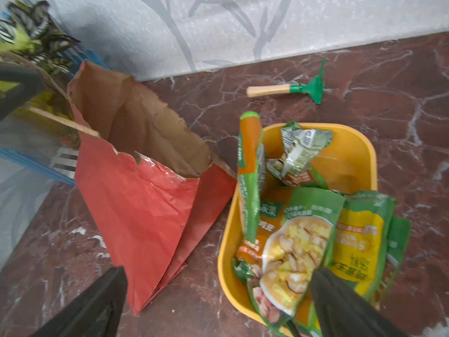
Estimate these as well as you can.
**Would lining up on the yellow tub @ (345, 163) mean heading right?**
yep

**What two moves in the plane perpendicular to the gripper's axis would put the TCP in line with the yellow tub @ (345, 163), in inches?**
right: 7.6 inches and down: 1.8 inches

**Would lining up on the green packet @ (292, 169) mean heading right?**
yep

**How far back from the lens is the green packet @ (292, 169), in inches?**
about 10.4 inches

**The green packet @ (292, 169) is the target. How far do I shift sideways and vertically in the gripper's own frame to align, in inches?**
right: 3.9 inches and down: 1.5 inches

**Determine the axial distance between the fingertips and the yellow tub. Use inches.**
about 8.2 inches

